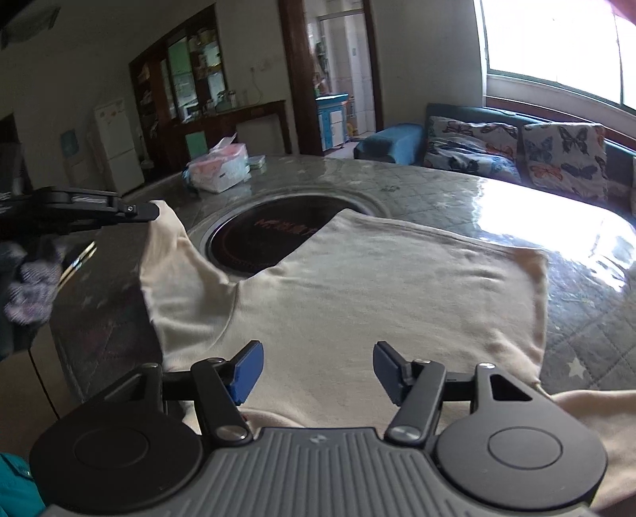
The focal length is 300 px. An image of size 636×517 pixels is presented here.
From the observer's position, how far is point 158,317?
0.272 metres

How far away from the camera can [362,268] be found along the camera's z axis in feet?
1.008

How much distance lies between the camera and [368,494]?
0.039 meters

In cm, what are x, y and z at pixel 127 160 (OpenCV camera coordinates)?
(-271.7, -164.9, 333.0)

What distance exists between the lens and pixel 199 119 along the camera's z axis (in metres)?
2.100

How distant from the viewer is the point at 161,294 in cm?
30.3

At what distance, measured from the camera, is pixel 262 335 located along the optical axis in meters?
0.242

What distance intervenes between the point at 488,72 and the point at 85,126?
5.001 m

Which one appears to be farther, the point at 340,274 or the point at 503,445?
the point at 340,274

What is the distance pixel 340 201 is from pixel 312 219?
7.0cm

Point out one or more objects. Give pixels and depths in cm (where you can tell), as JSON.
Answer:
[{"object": "glossy table", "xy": [537, 223], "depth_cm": 35.2}, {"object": "window", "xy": [557, 52]}]

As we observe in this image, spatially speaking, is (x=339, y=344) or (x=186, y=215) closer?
(x=339, y=344)

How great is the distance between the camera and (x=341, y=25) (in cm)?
309.0

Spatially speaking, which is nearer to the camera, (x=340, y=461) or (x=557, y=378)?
(x=340, y=461)

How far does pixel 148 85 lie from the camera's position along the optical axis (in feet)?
10.290

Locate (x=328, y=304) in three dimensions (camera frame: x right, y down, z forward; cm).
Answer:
(0.9, 2.5, 26.8)

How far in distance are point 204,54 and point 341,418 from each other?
378.1 cm

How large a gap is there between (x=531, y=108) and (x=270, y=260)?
2.383 m
